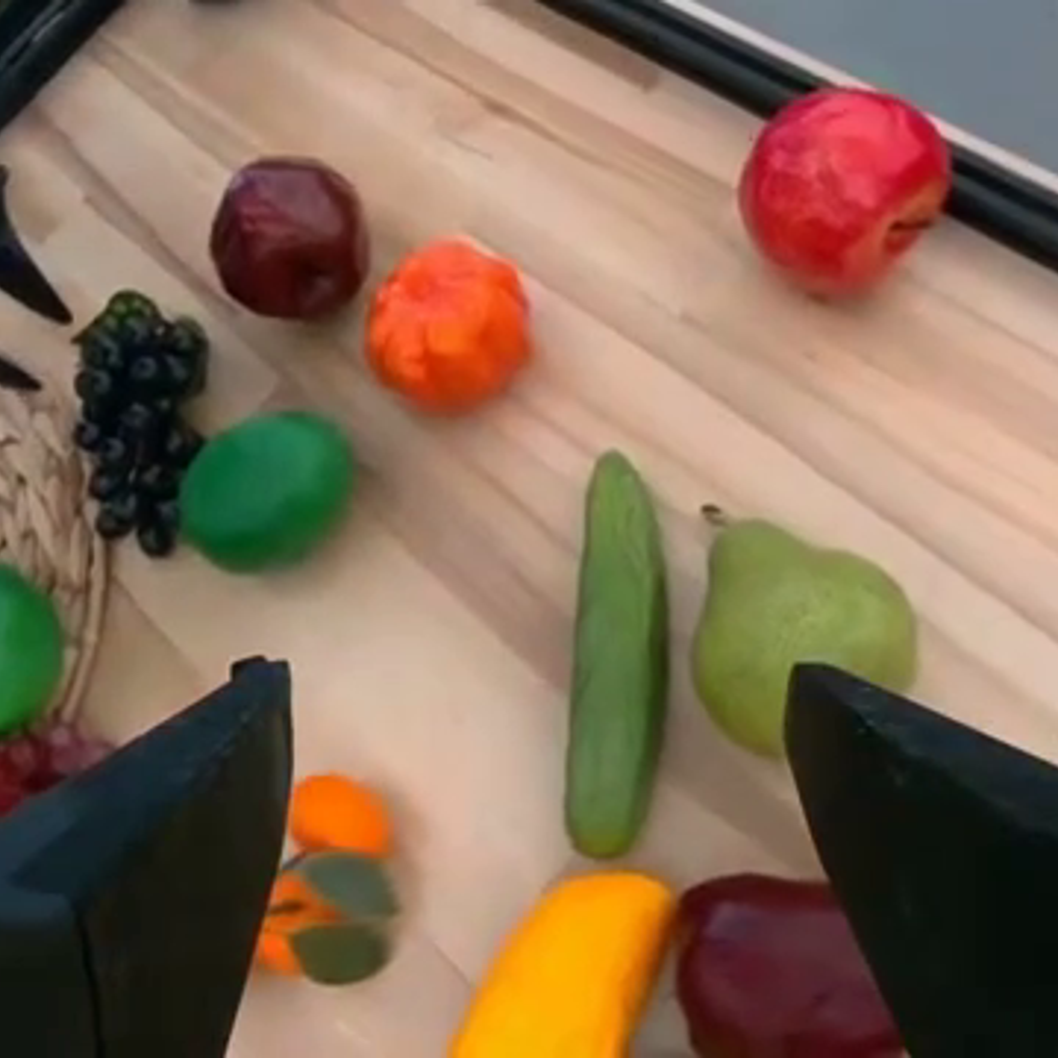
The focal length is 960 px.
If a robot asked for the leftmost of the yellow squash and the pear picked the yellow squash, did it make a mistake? no
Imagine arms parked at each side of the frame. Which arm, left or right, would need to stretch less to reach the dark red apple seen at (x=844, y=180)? right
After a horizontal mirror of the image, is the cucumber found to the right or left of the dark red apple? right
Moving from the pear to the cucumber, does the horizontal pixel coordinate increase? no
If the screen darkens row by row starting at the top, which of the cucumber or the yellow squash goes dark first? the cucumber
